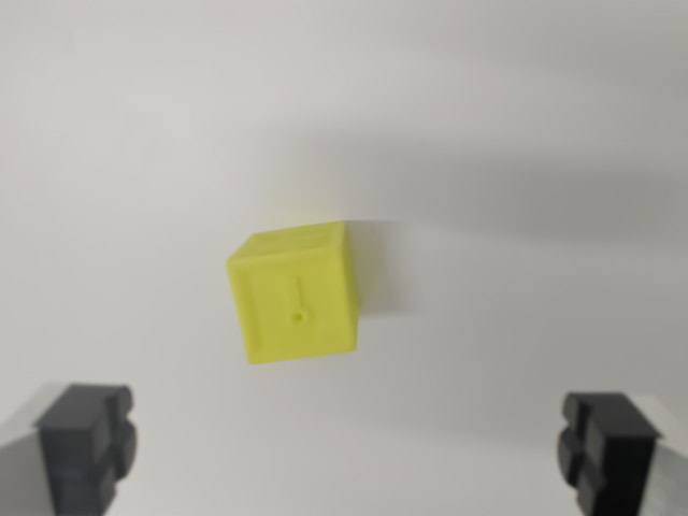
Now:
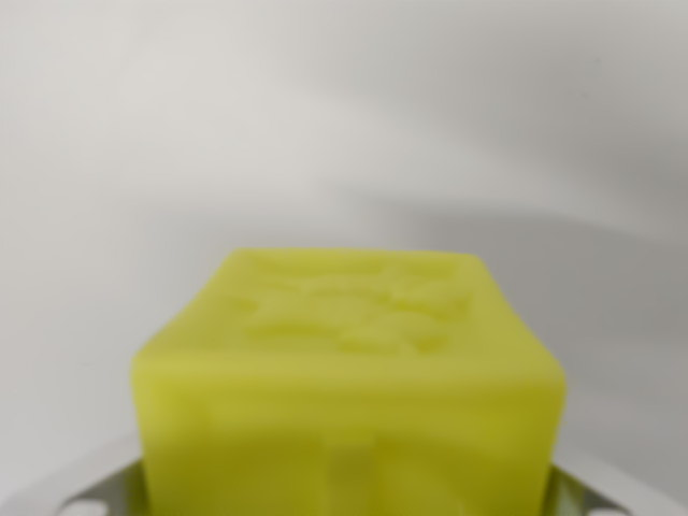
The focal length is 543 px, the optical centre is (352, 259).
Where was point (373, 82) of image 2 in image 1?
[292, 157]
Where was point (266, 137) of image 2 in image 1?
[234, 201]
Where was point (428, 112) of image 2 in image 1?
[330, 168]
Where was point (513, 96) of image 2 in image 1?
[380, 149]
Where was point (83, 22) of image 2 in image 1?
[114, 155]
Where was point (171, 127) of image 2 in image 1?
[176, 206]
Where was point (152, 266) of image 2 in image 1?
[180, 293]
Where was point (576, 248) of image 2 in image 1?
[444, 235]
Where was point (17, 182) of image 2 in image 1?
[90, 256]
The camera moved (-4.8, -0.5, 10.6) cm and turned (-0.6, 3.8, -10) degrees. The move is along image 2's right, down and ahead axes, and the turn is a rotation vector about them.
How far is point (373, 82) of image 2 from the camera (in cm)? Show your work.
In image 1: (292, 157)
Lens distortion: small
With the camera's turn undone = (292, 157) rotated by (0.6, -3.8, 10) degrees = (275, 138)
Shift in x = 275 - 373 = -98 px
Pixels from centre = 275 - 352 = -77 px
Depth = (focal length * move right - pixels from centre * move ahead) / shift = (543 * (-4.8) - (-77) * 10.6) / (-98) = (-2606.4 - (-816.2)) / (-98) = -1790.2 / (-98) = 18.3 cm
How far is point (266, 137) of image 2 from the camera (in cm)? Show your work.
In image 1: (234, 201)
Lens distortion: small
With the camera's turn undone = (234, 201) rotated by (0.6, -3.8, 10) degrees = (208, 171)
Shift in x = 208 - 266 = -58 px
Pixels from centre = 208 - 352 = -144 px
Depth = (focal length * move right - pixels from centre * move ahead) / shift = (543 * (-4.8) - (-144) * 10.6) / (-58) = (-2606.4 - (-1526.4)) / (-58) = -1080 / (-58) = 18.6 cm
